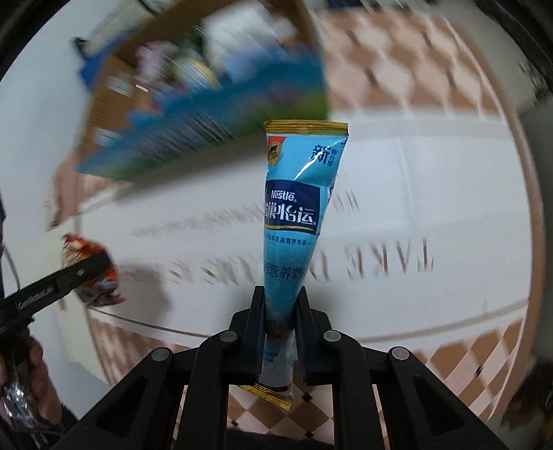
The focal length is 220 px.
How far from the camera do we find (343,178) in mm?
208

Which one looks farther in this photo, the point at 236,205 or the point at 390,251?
the point at 236,205

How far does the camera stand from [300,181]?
0.077 meters

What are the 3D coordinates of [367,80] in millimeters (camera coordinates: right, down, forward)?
(103, -166, 201)

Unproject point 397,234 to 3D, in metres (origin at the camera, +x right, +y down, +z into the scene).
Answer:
(0.115, 0.008, 0.190)

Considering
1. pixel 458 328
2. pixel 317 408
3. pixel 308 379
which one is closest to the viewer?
pixel 308 379

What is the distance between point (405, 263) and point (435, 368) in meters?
0.136

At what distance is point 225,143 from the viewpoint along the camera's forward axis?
0.249 metres

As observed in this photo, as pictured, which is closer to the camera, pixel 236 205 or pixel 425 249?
pixel 425 249

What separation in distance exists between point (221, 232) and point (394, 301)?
0.197 m

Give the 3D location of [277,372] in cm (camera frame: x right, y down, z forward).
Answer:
(0.0, 8.8, 11.3)

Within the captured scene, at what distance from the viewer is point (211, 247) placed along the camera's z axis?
0.249 meters

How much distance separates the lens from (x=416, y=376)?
0.047 m

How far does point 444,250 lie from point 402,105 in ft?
0.520

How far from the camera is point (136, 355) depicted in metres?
0.296

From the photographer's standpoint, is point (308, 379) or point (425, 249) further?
point (425, 249)

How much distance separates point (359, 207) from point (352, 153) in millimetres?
55

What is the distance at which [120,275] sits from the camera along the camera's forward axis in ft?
1.004

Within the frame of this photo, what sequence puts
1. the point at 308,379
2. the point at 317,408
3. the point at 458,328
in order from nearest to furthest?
the point at 308,379 → the point at 458,328 → the point at 317,408

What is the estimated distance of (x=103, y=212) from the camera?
12.99 inches

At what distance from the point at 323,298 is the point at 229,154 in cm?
18.8

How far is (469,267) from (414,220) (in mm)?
84

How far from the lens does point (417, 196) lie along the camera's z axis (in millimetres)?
185
